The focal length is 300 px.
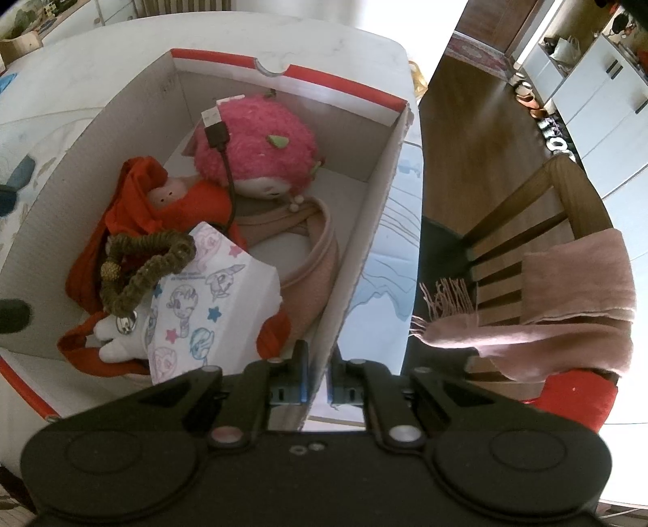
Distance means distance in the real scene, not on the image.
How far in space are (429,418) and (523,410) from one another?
26mm

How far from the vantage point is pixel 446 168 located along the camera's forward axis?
4.056 ft

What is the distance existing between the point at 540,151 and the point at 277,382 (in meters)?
2.170

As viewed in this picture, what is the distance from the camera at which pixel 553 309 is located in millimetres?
357

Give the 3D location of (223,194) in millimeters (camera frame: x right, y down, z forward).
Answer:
(-65, -55, 190)

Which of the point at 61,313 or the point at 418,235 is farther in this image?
the point at 418,235

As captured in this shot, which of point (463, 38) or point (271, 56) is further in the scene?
point (463, 38)

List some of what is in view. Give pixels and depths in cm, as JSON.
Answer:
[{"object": "wooden chair", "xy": [527, 195], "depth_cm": 45.1}, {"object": "pack", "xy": [211, 300], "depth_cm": 16.0}, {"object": "scrunchie", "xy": [162, 264], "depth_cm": 14.9}, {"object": "pink towel", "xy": [567, 284], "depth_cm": 33.7}]

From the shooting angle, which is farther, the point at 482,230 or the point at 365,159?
the point at 482,230

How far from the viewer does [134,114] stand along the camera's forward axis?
18.6 cm

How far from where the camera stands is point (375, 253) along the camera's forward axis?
0.840ft

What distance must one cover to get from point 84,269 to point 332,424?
0.224 meters

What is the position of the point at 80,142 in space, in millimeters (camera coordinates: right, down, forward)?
(-170, -95, 147)

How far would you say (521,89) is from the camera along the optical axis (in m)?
1.587

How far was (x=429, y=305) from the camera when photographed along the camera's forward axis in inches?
22.31

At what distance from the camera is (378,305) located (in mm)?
242

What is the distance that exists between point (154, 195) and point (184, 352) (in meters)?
0.119

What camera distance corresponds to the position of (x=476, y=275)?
2.036ft
